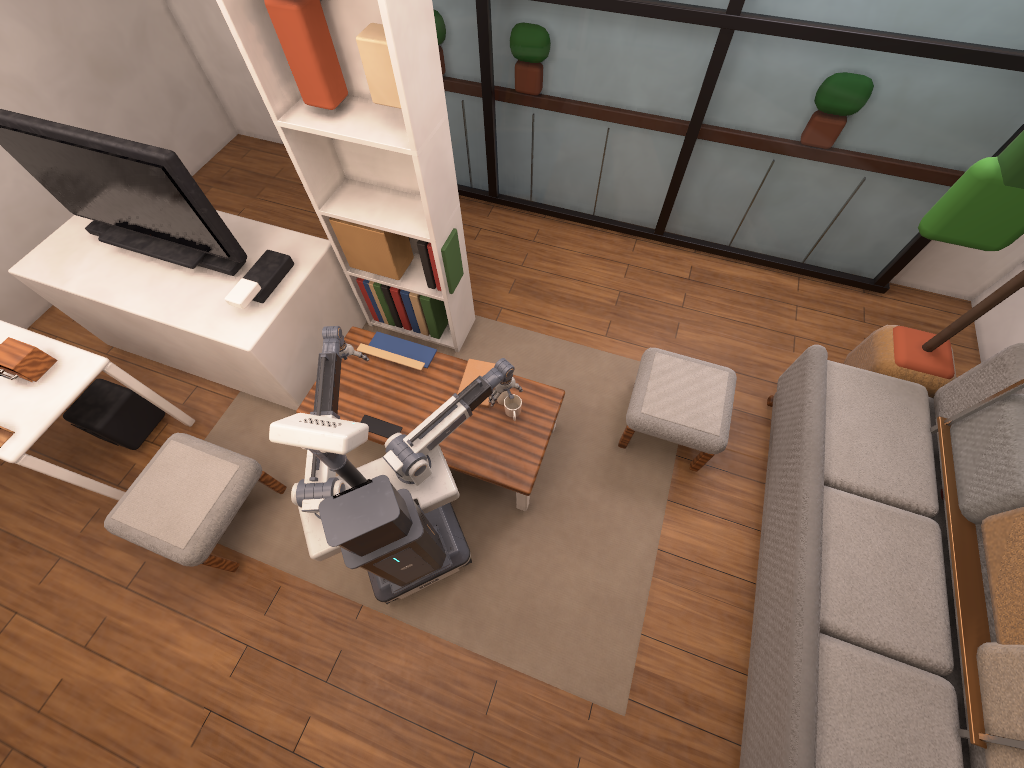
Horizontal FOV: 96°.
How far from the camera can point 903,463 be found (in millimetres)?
2112

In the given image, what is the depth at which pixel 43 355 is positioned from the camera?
2158mm

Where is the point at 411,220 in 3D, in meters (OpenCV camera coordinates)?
(-0.501, -0.816, 2.285)

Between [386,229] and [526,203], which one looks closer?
[386,229]

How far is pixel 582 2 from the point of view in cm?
243.3

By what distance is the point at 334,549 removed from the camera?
5.691 ft

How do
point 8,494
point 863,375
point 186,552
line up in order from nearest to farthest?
1. point 186,552
2. point 863,375
3. point 8,494

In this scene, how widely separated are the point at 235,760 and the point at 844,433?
10.356 ft

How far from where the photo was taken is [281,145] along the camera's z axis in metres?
4.242

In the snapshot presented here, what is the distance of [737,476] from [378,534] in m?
2.085

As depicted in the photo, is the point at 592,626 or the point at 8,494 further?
the point at 8,494

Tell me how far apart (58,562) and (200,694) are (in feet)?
3.698

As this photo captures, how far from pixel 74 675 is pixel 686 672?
2.916 m

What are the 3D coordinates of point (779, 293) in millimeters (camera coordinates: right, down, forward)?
(1920, -649, 3287)

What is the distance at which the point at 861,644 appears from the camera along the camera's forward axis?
1780 mm

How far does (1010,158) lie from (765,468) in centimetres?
167.2

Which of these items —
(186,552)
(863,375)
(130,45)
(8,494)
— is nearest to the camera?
(186,552)

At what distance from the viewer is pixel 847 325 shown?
10.298 ft

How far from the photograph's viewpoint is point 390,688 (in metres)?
2.146

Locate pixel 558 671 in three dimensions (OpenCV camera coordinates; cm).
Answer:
(22.0, 135.8, 216.3)

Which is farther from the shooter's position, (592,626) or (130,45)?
(130,45)

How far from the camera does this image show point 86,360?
87.40 inches

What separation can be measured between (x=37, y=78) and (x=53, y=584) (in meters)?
3.087
